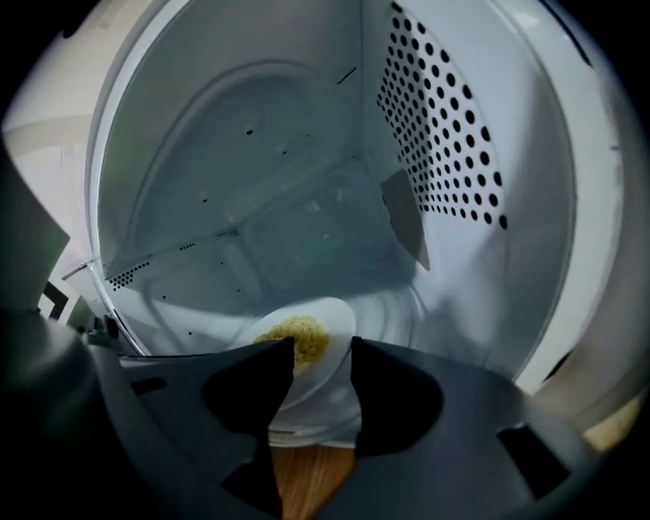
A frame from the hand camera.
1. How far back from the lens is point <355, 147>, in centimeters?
16.2 cm, roughly.
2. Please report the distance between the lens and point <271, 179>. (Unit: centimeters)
Looks like 19.0 cm.
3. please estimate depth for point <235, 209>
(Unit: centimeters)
Roughly 22.3 cm.
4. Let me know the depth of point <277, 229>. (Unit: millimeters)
Its depth is about 290 mm.
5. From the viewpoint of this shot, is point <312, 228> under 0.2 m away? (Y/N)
N
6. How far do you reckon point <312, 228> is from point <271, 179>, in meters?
Straight line: 0.113 m.
